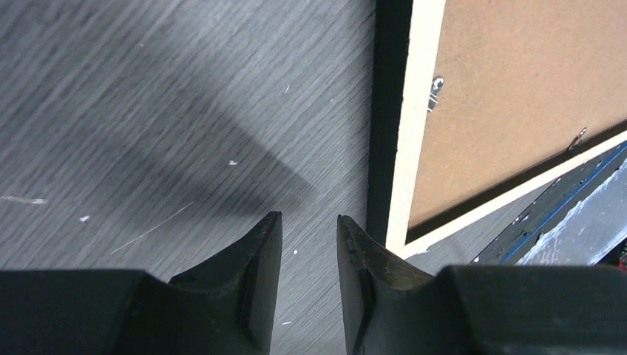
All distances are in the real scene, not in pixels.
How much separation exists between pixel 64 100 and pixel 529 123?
9.89 inches

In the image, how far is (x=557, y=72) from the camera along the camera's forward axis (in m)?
0.196

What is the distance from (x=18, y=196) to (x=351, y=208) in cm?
14.3

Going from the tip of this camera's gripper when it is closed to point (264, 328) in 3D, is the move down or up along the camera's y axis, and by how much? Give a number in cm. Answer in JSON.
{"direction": "down", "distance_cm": 2.7}

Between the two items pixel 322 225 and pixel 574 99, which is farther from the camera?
pixel 574 99

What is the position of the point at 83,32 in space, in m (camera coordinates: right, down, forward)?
(-0.062, -0.040, 0.086)

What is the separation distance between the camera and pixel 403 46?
0.387 ft

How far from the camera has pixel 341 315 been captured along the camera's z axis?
25.2cm

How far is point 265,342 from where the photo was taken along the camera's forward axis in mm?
99

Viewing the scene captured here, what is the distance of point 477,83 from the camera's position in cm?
16.6

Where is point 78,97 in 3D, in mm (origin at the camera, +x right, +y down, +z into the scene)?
(-69, -24, 93)

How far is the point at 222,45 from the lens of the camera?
104 mm

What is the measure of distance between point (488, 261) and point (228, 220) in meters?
0.317

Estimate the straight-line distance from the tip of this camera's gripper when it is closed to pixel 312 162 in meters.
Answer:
0.026

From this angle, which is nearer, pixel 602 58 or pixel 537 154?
pixel 602 58

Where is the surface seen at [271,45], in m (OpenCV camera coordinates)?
(-0.015, -0.047, 0.112)

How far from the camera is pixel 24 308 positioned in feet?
0.102

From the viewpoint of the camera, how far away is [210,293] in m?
0.047

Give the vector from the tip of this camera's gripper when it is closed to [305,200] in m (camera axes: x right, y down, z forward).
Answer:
(-0.001, -0.007, 0.013)

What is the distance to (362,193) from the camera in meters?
0.181

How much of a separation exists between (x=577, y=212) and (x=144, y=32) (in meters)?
0.502

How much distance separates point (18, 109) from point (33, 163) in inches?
0.69

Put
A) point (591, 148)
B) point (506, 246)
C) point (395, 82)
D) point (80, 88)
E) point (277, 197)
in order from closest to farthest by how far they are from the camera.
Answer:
1. point (80, 88)
2. point (395, 82)
3. point (277, 197)
4. point (591, 148)
5. point (506, 246)

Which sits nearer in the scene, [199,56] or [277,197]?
[199,56]

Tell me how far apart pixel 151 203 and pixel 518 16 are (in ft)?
0.609

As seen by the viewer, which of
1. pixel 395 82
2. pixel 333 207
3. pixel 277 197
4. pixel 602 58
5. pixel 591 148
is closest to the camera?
pixel 395 82

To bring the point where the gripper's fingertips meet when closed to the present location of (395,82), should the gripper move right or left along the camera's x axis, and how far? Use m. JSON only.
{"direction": "right", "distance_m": 0.036}
